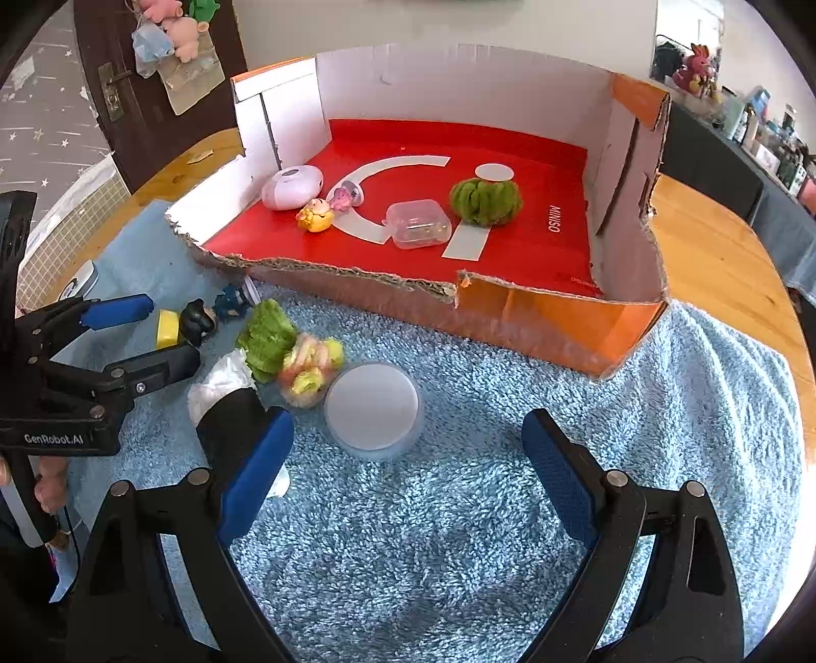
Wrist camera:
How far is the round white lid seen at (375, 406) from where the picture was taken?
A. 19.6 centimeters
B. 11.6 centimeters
B. 11.6 centimeters
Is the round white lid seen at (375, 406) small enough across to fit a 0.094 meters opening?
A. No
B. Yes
B. Yes
